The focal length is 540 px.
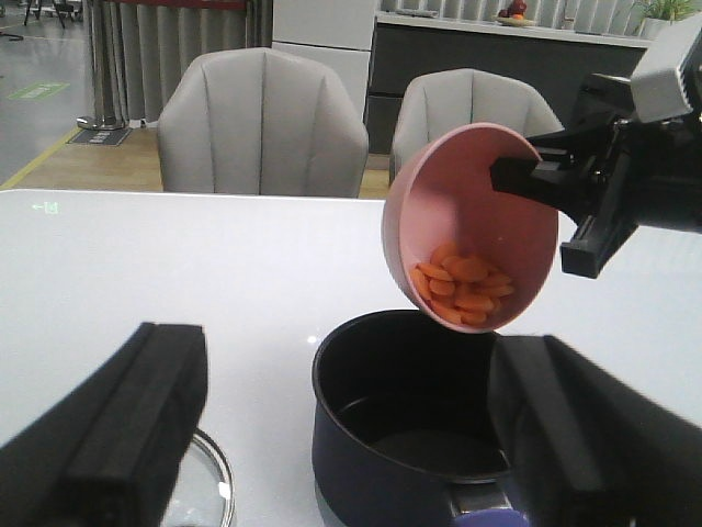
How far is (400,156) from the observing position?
49.19 inches

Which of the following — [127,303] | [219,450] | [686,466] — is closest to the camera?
[686,466]

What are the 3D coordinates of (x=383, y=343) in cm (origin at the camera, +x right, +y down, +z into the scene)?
(2.6, 8.6, 44.7)

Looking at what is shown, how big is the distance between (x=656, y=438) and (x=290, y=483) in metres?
0.360

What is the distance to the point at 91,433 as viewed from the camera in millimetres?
68

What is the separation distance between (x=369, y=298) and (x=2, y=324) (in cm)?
37.2

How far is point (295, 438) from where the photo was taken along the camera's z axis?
424 millimetres

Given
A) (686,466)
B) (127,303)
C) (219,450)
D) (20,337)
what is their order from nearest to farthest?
(686,466), (219,450), (20,337), (127,303)

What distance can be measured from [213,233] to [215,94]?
0.614 meters

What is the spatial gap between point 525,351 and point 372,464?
243 millimetres

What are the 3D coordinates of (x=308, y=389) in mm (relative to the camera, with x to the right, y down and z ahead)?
(-38, 132, 476)

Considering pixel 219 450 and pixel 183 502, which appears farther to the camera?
pixel 219 450

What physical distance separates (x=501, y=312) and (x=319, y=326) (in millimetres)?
251

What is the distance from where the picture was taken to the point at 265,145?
4.352ft

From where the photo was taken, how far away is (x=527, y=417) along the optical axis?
0.287ft

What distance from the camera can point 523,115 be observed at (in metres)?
1.361

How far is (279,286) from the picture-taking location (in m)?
0.636

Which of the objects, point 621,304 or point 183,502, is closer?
point 183,502

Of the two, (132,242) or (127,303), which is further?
(132,242)

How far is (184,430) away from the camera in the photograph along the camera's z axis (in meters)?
0.086

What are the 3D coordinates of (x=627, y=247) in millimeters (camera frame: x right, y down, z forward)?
(432, 13, 847)

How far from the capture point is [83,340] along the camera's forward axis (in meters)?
0.509
